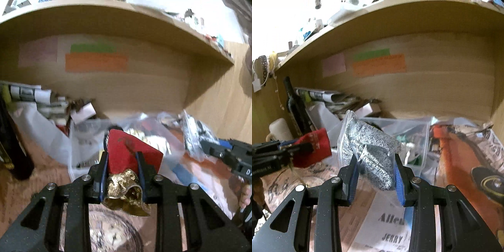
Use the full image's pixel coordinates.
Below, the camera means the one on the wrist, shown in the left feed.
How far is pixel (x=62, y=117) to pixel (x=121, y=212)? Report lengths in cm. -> 25.9 centimetres
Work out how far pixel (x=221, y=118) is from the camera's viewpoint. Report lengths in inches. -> 13.3 inches
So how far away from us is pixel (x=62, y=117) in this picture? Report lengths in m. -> 0.275 metres
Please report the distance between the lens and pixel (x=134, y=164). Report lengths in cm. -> 10.6 centimetres
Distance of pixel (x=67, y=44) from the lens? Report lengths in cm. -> 26.0 centimetres
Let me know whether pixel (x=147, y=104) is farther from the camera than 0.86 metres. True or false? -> false
